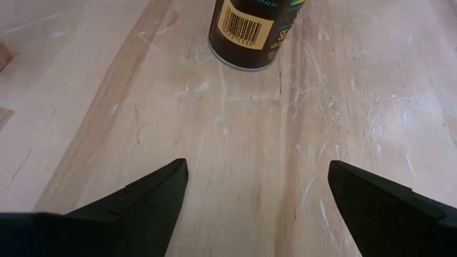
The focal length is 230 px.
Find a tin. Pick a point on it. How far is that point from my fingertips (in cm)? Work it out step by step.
Where the fingertips would meet: pixel (252, 171), depth ≈ 11.0 cm
Tin: pixel (251, 22), depth ≈ 12.3 cm
Forward = object depth − fingertip depth = 12.3 − 11.0 = 1.3 cm
Right of the fingertips ≈ 0.1 cm
Down from the fingertips ≈ -7.7 cm
Total distance = √(forward² + right² + down²) = √(1.3² + 0.1² + (-7.7)²) = 7.8 cm
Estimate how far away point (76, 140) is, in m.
0.11
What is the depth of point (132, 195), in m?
0.07
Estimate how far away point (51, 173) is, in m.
0.10
